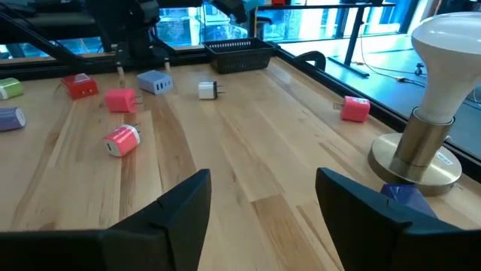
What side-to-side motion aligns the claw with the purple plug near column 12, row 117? Left 14 in
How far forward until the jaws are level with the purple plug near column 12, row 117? About 10 in
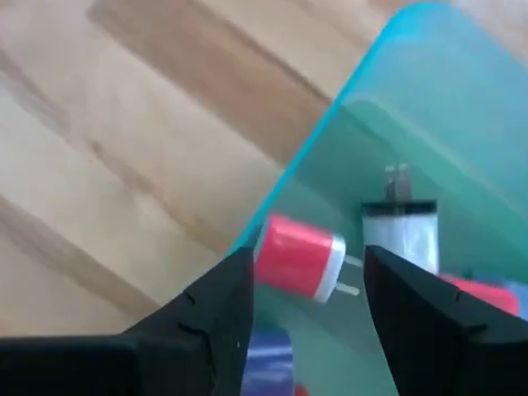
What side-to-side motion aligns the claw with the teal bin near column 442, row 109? Right 3 in
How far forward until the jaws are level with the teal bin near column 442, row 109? About 4 in
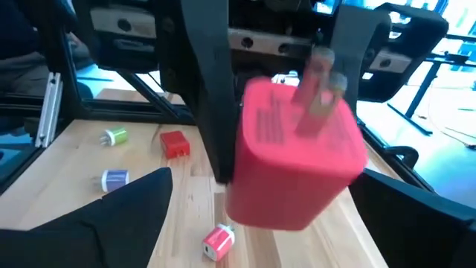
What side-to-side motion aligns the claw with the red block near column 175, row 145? Left 6 in
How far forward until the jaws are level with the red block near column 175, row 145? About 13 in
